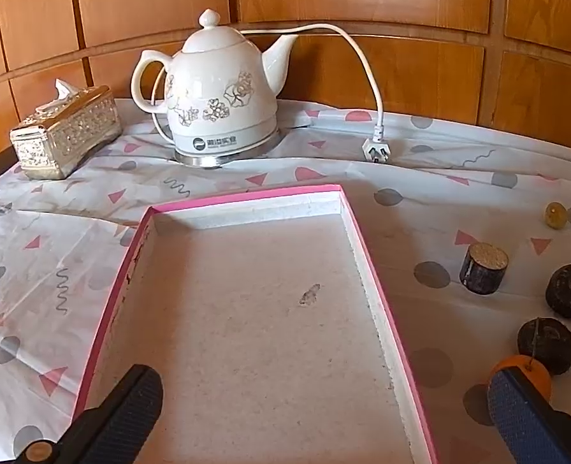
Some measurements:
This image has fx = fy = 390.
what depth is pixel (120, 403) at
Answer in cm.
8 centimetres.

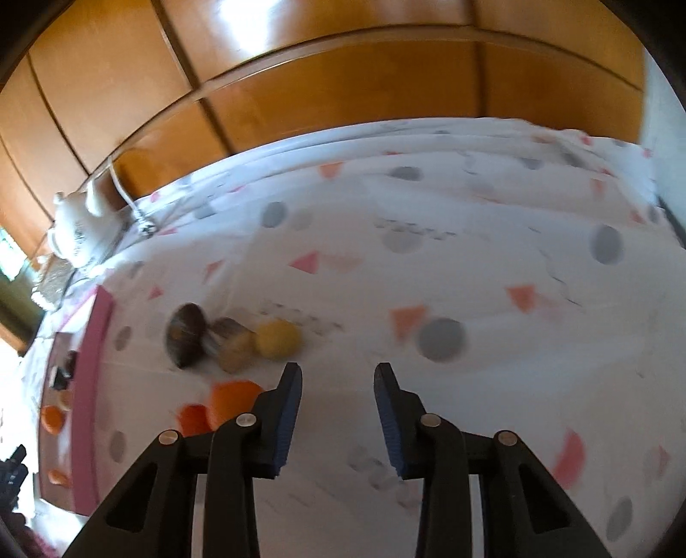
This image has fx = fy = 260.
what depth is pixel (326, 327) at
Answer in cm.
17 centimetres.

